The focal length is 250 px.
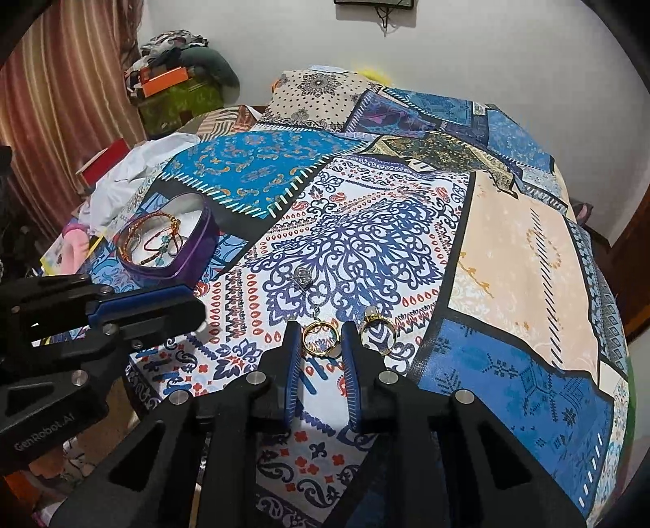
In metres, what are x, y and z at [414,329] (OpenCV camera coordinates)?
(0.050, 0.031, 0.119)

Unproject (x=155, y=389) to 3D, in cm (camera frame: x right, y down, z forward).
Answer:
(-7.6, 5.7, 9.0)

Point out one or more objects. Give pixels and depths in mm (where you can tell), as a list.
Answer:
- bed (524,259): 165 mm
- gold ring (321,338)

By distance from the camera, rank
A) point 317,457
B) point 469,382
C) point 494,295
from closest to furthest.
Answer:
1. point 317,457
2. point 469,382
3. point 494,295

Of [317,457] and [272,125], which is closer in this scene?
[317,457]

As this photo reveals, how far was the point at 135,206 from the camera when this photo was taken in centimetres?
29.3

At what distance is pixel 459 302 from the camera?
0.416ft

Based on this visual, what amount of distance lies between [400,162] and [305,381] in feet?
0.877

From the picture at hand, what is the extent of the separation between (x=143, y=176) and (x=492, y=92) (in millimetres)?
1592

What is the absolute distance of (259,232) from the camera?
0.225 m

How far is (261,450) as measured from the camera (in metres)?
0.075

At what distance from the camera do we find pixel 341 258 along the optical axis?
148 millimetres

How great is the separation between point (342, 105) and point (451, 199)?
443 millimetres

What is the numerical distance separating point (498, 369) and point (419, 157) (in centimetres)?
31.6

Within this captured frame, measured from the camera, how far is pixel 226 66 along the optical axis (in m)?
1.107

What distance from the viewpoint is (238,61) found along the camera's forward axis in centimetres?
115.4

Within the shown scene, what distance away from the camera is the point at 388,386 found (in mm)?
72

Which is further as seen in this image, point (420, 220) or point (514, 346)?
point (420, 220)
